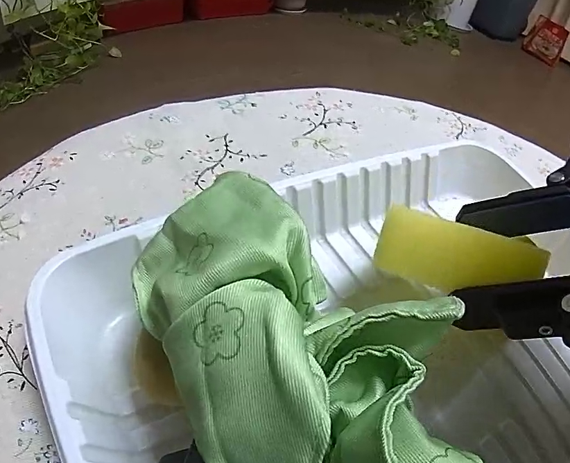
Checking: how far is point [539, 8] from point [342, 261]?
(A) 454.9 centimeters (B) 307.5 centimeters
B
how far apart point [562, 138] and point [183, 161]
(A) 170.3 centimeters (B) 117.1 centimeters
A
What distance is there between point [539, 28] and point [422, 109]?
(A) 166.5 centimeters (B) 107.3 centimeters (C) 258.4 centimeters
C
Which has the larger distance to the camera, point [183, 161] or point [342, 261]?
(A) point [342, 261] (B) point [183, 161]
B
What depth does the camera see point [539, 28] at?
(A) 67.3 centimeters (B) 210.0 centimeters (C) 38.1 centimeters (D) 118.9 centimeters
B
